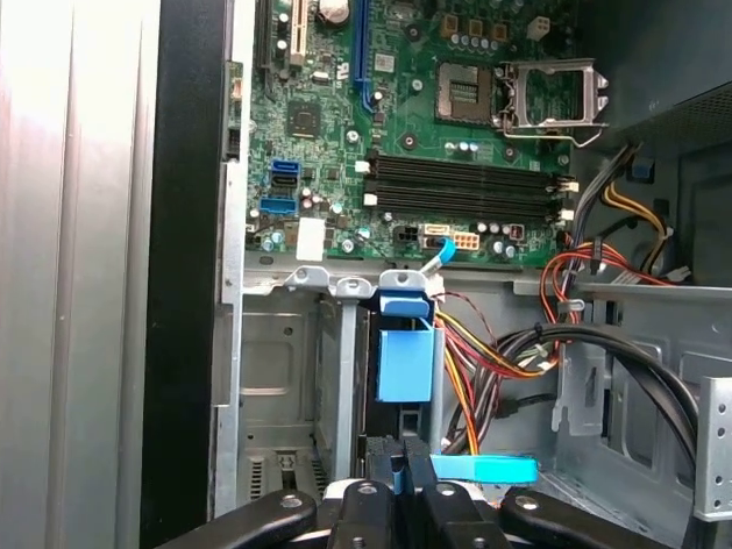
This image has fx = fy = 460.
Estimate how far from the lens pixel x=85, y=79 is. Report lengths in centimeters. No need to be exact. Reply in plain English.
In camera coordinates, pixel x=85, y=79 has a depth of 29 cm.
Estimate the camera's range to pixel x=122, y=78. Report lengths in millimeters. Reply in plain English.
The range from the camera to pixel x=122, y=78 is 294 mm.
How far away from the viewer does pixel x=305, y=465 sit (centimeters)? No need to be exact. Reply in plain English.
Pixel x=305, y=465 is at a depth of 28 cm.
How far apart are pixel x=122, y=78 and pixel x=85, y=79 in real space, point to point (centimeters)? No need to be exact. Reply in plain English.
The vector from pixel x=122, y=78 to pixel x=85, y=79 has a length of 2 cm.
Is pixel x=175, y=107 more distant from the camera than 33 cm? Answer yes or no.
no
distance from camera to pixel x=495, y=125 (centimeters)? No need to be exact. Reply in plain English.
Pixel x=495, y=125 appears at a camera distance of 32 cm.
